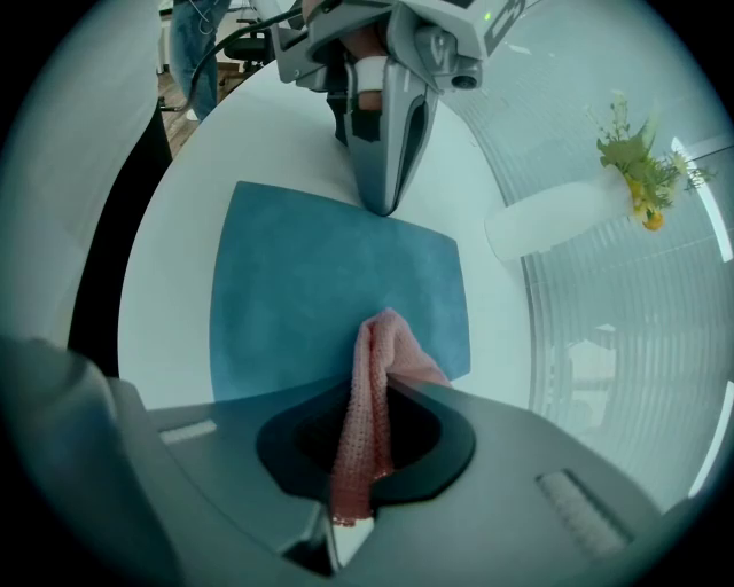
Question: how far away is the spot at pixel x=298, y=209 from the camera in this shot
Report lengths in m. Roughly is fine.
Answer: approximately 0.11m

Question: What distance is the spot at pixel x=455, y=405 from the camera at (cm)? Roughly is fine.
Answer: approximately 6cm

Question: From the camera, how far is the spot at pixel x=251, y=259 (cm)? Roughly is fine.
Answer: approximately 9cm

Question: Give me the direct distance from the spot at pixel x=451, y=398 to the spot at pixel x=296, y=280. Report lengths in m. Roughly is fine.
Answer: approximately 0.11m

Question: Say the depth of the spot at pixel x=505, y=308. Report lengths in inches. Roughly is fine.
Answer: approximately 10in

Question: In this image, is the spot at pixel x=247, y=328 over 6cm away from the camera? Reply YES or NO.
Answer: YES

